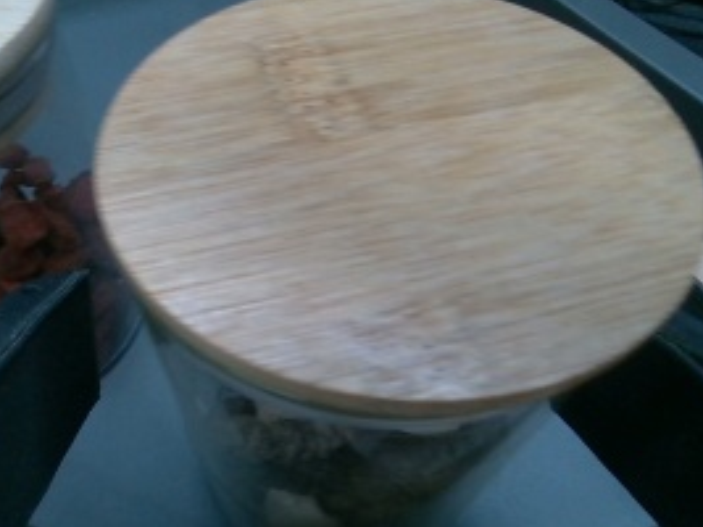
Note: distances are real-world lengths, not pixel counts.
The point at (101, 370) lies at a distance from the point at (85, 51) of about 6.0 inches.
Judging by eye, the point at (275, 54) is 3.0 inches from the camera.
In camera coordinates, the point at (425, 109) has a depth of 2.8 inches.
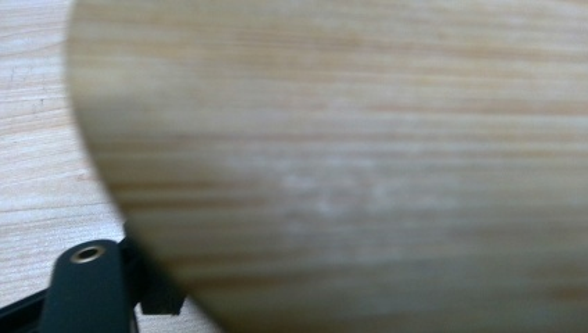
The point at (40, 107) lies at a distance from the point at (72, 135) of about 1.2 inches.
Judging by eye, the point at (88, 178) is 6.1 inches from the camera.
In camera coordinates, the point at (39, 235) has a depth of 5.4 inches.
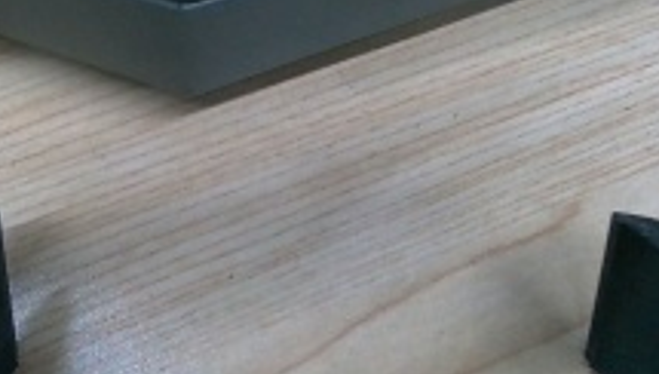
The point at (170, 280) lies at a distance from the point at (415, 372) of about 1.6 inches.
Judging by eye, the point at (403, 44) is 5.2 inches from the camera.
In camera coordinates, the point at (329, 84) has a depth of 5.0 inches.
